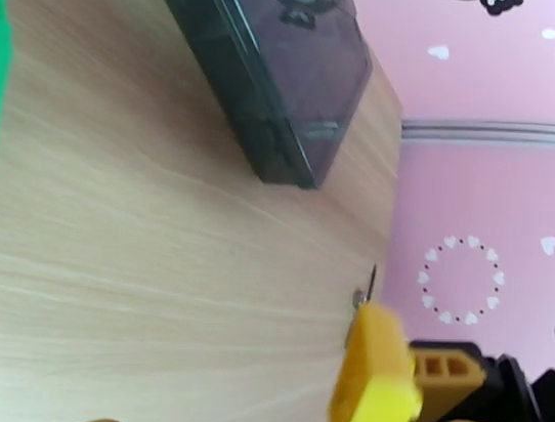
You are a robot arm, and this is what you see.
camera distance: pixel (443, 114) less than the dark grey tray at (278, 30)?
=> Nope.
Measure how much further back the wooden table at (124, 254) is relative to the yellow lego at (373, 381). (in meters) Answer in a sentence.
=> From the camera, the wooden table at (124, 254) is more distant than the yellow lego at (373, 381) by 0.143 m.
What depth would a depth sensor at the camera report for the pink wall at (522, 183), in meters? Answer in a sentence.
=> The pink wall at (522, 183) has a depth from the camera of 0.731 m.
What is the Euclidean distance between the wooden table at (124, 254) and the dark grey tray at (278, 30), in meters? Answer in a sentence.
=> As the crow flies, the wooden table at (124, 254) to the dark grey tray at (278, 30) is 0.182 m.
